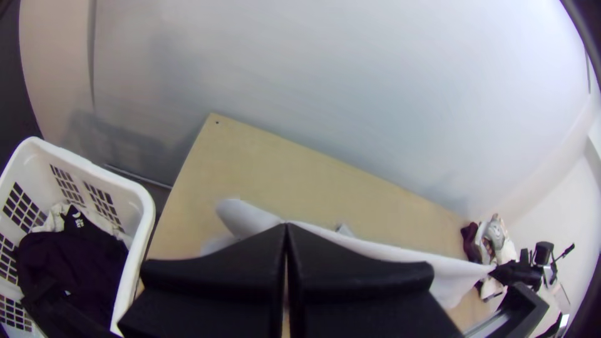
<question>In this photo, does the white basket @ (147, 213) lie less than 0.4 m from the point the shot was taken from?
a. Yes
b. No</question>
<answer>a. Yes</answer>
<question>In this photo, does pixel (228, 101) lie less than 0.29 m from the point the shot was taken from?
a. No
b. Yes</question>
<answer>a. No</answer>
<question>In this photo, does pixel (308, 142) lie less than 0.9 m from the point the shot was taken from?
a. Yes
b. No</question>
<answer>a. Yes</answer>
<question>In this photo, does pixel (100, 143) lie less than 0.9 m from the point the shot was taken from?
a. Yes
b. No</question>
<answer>a. Yes</answer>
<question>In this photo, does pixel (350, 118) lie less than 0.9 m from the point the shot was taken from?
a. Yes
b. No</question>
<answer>a. Yes</answer>
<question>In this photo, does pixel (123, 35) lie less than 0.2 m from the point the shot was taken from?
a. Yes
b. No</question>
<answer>b. No</answer>
